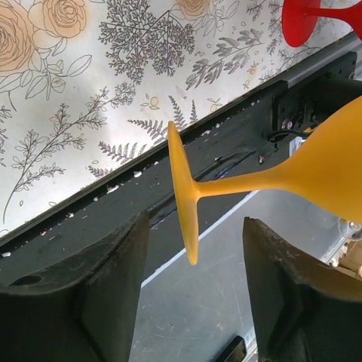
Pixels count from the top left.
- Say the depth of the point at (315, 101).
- 16.3 inches
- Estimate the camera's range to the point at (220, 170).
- 14.1 inches
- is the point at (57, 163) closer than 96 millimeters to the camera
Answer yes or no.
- No
